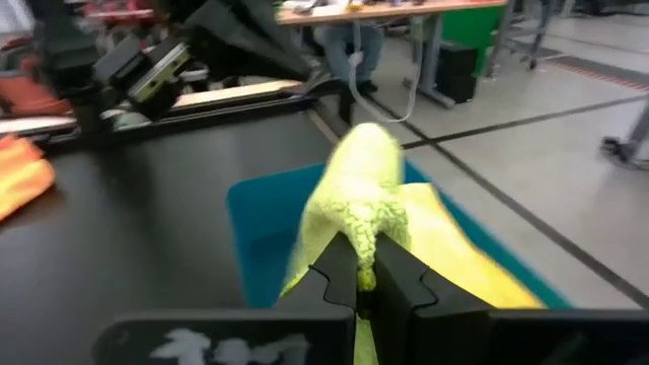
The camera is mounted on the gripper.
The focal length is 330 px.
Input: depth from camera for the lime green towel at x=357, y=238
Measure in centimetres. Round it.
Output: 9 centimetres or so.
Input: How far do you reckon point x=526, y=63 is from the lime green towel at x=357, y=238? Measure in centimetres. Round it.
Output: About 436 centimetres, straight-line.
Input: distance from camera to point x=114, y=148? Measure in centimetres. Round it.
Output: About 51 centimetres.
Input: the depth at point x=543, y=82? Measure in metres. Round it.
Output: About 3.12 metres.
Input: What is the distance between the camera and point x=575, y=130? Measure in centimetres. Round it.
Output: About 232 centimetres from the camera.
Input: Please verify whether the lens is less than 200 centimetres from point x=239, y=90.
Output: Yes
